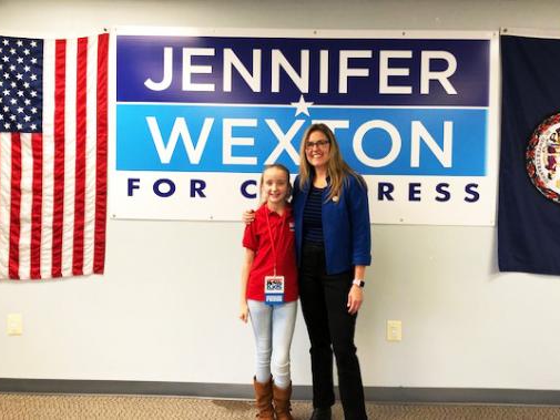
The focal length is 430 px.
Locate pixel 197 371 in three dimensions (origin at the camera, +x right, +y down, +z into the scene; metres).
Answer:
(-0.51, 1.01, 2.69)

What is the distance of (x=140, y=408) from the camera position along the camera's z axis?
2562 mm

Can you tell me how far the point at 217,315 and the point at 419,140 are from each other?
1632 mm

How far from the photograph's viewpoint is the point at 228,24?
2.61 meters

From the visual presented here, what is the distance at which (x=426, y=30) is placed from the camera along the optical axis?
8.25ft

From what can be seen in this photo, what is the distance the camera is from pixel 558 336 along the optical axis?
8.28 ft

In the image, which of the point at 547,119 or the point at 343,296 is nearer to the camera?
the point at 343,296

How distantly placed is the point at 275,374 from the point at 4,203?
77.1 inches

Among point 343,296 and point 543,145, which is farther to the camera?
point 543,145

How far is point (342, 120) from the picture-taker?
255 centimetres

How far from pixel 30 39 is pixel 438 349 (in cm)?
314

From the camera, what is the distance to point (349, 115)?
2.55 metres

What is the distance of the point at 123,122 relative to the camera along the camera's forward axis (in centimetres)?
265

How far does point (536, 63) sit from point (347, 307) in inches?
72.2

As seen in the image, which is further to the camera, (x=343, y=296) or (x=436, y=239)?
(x=436, y=239)

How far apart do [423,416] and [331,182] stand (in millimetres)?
1514

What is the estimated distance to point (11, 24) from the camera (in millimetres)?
2702

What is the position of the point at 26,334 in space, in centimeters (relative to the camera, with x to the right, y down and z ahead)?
(-160, 78, 277)

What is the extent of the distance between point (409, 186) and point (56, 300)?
2.31m

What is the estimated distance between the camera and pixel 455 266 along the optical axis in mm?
2559

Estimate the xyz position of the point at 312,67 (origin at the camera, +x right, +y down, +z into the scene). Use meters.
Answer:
(0.19, -0.86, 2.56)
